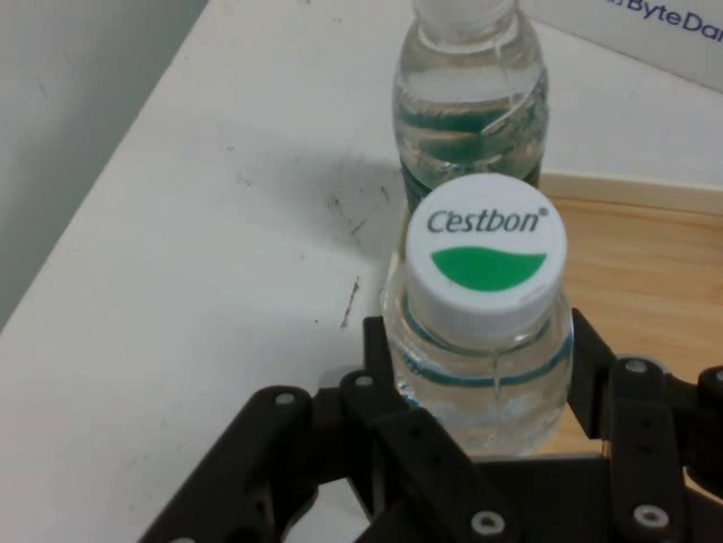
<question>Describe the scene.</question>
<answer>A black gripper reaches around a clear plastic bottle with a white Cestbon cap marked with a green shape. Another clear bottle stands just behind it on a scuffed white surface. To the right is a wood-grain panel with a pale raised edge, and part of a white object with dark lettering shows in the top corner.</answer>
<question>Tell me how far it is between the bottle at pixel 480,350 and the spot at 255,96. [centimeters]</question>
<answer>32.1 centimeters.</answer>
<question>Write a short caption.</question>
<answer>Robot gripper around a water bottle</answer>
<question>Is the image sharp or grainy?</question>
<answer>Slightly soft and grainy</answer>
